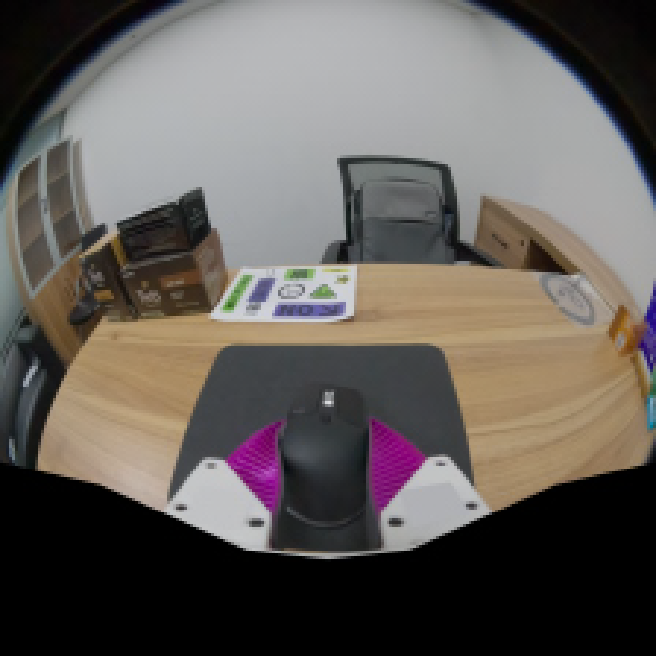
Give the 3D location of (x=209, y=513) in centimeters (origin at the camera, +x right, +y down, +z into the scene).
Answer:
(-4.1, 6.4, 6.2)

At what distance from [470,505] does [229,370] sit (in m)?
0.257

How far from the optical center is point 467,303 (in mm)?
330

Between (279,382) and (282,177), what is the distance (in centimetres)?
140.6

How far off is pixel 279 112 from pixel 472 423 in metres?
1.562

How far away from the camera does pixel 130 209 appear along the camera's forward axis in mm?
1312

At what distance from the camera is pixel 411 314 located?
1.045 ft

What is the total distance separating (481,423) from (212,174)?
1697 mm

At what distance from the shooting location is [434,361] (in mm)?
255

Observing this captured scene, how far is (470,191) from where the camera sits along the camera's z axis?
125.1 centimetres

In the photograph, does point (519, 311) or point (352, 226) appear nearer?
point (519, 311)

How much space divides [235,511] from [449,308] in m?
0.334

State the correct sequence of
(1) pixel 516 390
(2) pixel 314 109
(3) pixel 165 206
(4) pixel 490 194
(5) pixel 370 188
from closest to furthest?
(1) pixel 516 390 < (3) pixel 165 206 < (5) pixel 370 188 < (2) pixel 314 109 < (4) pixel 490 194

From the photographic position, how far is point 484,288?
13.97 inches

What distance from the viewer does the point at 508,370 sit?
0.775ft

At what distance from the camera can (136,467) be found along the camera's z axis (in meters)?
0.169

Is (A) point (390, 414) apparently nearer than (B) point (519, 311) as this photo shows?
Yes

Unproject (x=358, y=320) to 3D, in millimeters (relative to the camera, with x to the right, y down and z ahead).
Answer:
(38, -8, 316)

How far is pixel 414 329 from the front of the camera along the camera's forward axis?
0.298 m

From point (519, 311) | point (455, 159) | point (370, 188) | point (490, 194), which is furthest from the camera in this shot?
point (490, 194)

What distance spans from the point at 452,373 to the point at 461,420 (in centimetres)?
5.7

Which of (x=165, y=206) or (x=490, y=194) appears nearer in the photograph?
(x=165, y=206)

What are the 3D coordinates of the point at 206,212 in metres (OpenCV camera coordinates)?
(-0.177, -0.166, 0.314)
